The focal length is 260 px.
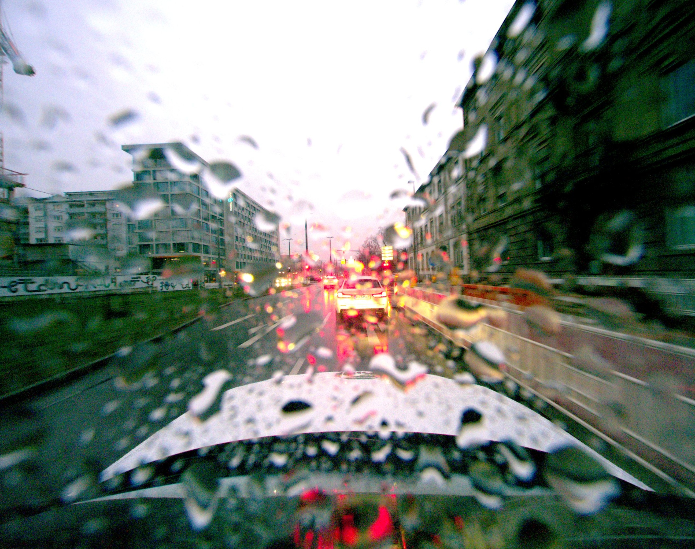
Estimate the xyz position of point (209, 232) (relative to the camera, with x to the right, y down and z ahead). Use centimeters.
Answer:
(-4085, -1134, 7423)

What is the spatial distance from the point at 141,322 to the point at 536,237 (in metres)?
17.5

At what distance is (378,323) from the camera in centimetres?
801

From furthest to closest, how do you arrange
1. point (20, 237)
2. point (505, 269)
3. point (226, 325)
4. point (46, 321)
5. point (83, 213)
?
point (83, 213) → point (20, 237) → point (505, 269) → point (46, 321) → point (226, 325)

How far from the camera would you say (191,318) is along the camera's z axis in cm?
906

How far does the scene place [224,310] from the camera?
1217 cm

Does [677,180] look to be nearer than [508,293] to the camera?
No

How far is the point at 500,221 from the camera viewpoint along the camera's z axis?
53.4 ft

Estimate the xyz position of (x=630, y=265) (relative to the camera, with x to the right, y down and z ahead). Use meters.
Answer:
(9.80, -0.26, 9.17)

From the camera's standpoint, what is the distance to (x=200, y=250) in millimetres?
69706

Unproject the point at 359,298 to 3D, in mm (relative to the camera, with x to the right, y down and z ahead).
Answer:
(213, 772, 8090)

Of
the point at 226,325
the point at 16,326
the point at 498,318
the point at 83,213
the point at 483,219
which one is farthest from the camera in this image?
the point at 83,213

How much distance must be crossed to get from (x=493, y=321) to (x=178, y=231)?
77849 mm

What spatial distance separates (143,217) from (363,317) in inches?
3135

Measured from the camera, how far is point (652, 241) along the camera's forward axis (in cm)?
814

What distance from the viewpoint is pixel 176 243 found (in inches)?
2594

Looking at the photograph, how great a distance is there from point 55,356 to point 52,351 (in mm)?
1035

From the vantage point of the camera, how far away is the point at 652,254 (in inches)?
321

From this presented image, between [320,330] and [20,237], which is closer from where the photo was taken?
[320,330]

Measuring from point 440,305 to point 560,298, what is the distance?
2195 mm

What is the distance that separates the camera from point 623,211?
352 inches

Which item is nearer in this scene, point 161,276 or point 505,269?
point 505,269

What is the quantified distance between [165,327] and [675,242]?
15402 millimetres
